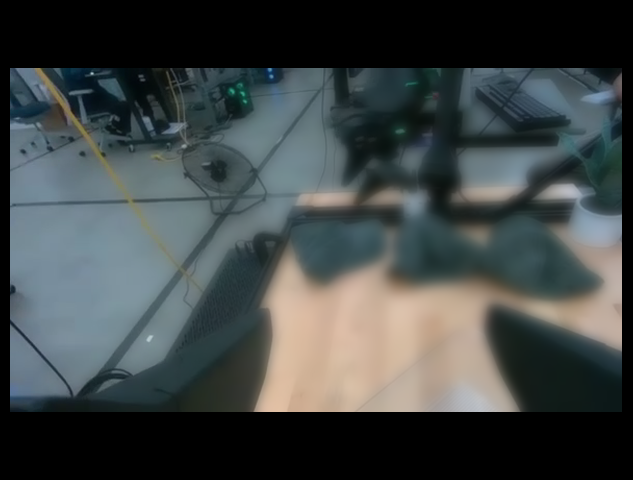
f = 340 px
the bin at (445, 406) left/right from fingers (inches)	right 5
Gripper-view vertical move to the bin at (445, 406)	down
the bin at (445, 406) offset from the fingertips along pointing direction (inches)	11
